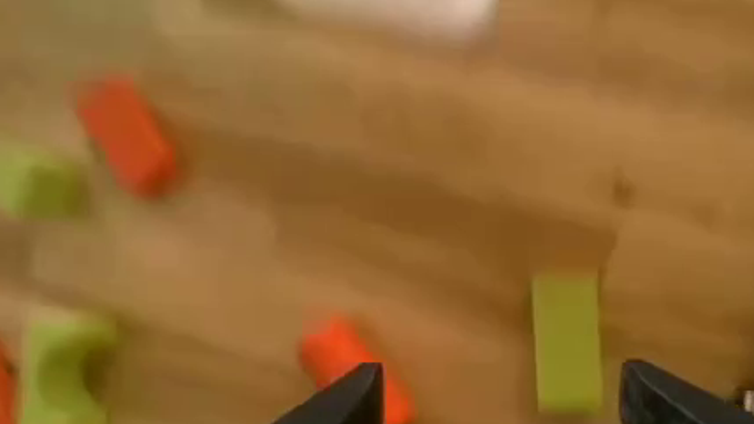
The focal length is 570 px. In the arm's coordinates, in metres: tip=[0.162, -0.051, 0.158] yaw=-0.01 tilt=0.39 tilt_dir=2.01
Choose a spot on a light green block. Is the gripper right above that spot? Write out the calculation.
Light green block: pixel (566, 292)
Spot straight below the gripper: (537, 324)
Offset right in the picture ≈ 0.013 m
Offset up in the picture ≈ 0.015 m
Picture right, in the arm's axes = (cos(yaw), sin(yaw)) = (cos(-0.01), sin(-0.01)) = (1.000, -0.010)
Picture up, in the arm's axes = (-sin(yaw), cos(yaw)) = (0.010, 1.000)
Move = offset right × picture right + offset up × picture up = 0.013 × (1.000, -0.010) + 0.015 × (0.010, 1.000) = (0.013, 0.015) m
Goal = tip + move = (0.162, -0.051) + (0.013, 0.015) = (0.175, -0.036) m
Length of the move = √(0.013² + 0.015²) = 0.01985 m
Lined up (within 0.02 m)? 0.01985 < 0.02, so yes
